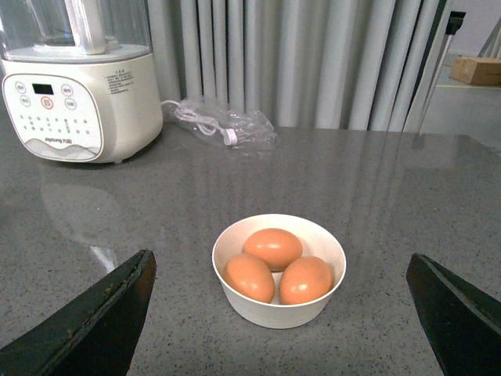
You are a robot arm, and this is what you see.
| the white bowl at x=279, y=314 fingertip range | 16.2 centimeters |
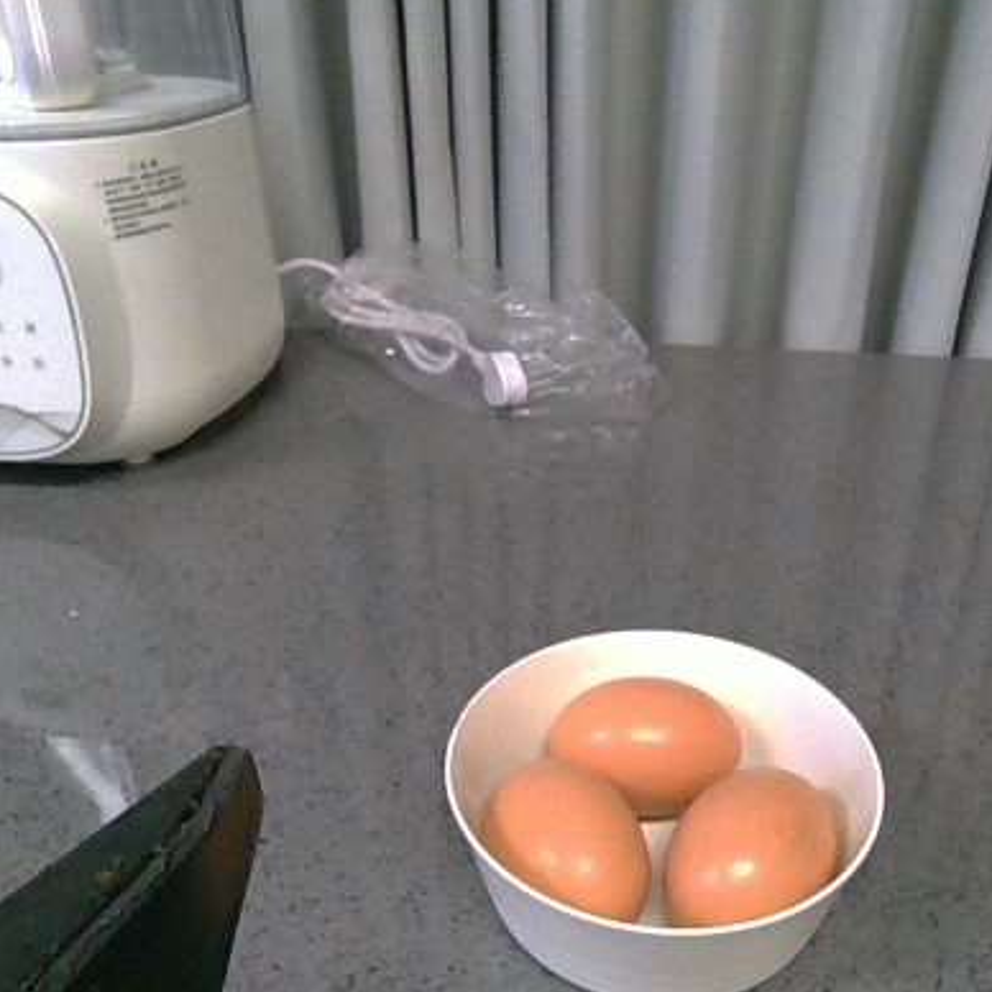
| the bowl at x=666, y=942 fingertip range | 15.3 centimeters |
